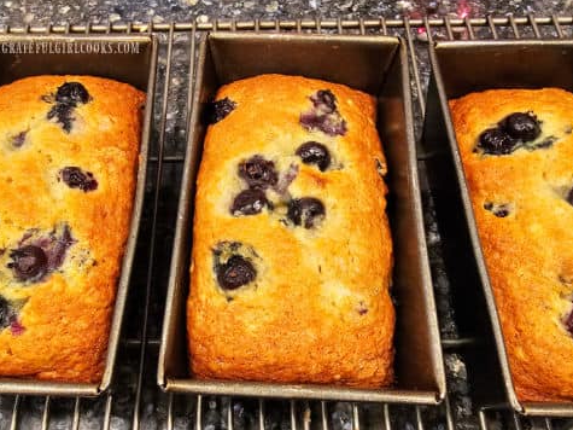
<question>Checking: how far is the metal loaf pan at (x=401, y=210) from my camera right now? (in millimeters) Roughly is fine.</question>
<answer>283 millimetres</answer>
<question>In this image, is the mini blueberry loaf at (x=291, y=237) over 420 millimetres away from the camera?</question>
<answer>no</answer>
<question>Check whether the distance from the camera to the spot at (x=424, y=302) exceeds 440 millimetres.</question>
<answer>no</answer>
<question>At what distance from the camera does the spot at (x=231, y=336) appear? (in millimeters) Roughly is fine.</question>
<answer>257 millimetres</answer>
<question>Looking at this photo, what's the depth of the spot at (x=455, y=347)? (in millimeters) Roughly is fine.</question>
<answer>289 millimetres</answer>
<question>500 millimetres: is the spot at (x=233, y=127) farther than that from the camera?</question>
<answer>no</answer>
